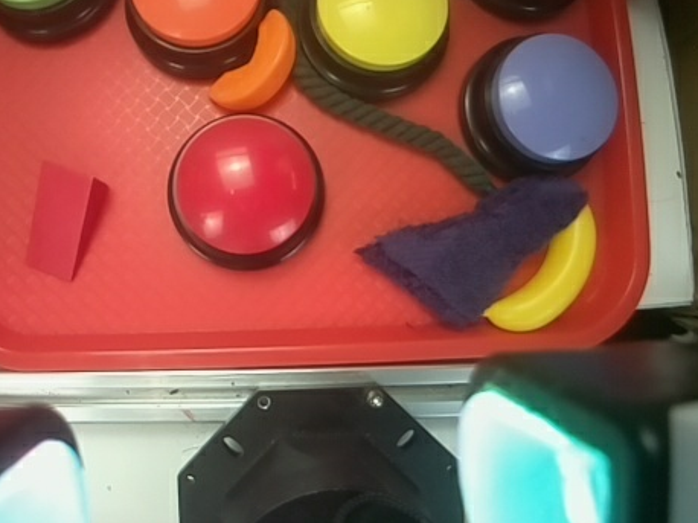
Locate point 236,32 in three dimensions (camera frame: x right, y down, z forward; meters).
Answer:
(-0.059, -0.124, 0.263)

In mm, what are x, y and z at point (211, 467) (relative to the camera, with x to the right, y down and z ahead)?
(-72, 109, 257)

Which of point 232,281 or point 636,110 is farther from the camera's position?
point 636,110

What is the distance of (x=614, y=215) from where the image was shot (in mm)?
322

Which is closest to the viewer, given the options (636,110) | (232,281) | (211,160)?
(211,160)

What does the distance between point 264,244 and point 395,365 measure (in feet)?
0.342

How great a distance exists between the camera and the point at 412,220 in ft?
0.988

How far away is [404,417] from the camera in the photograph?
0.275 metres

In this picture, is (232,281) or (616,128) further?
(616,128)

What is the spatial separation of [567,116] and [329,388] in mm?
199

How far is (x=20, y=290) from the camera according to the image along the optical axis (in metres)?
0.264

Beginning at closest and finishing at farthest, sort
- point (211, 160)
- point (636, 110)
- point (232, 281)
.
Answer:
point (211, 160)
point (232, 281)
point (636, 110)

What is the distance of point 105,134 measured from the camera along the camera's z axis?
276 mm

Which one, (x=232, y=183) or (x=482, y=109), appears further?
(x=482, y=109)

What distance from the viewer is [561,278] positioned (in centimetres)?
30.0

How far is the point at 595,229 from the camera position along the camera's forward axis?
12.08 inches

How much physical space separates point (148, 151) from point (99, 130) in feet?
0.105

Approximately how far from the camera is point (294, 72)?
0.286 m

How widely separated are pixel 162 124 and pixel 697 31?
0.366 m

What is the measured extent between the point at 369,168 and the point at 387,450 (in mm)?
157

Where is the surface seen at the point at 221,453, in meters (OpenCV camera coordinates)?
(-0.066, 0.101, 0.257)

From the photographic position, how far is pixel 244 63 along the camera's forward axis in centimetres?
27.8

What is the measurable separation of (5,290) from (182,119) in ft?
0.469
